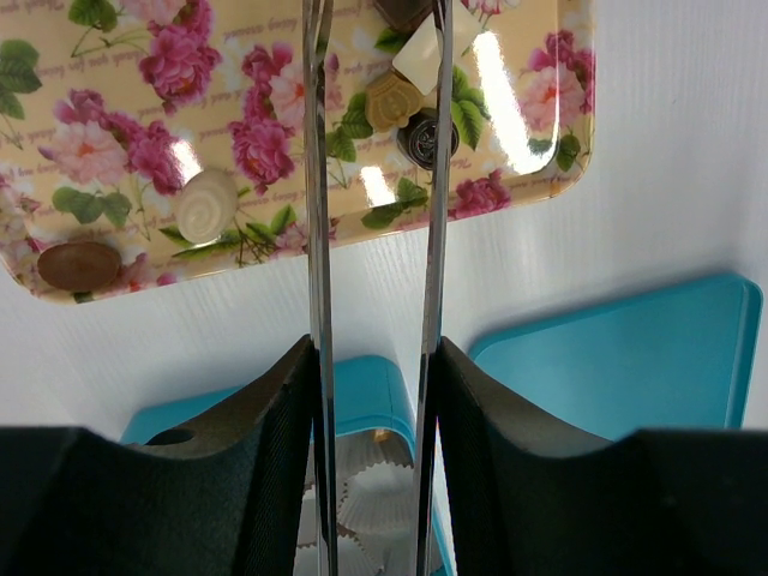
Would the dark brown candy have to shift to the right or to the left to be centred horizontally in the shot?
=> Right
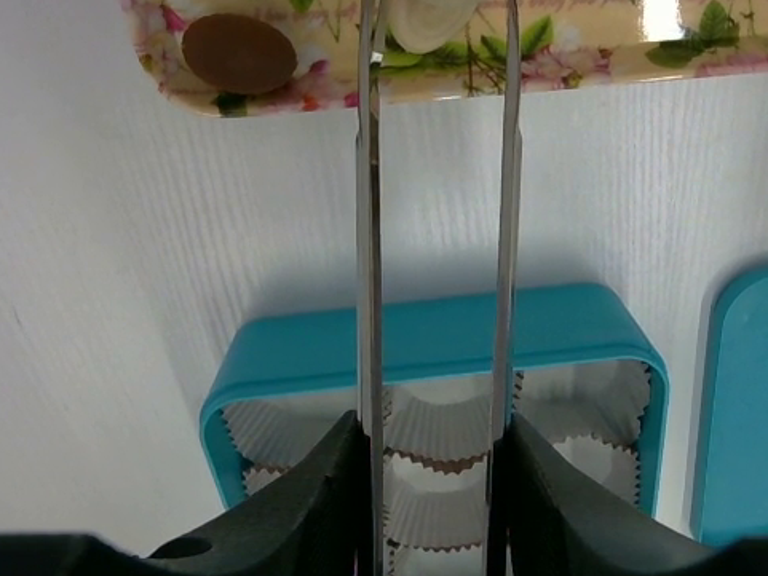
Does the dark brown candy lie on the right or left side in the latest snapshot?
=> Left
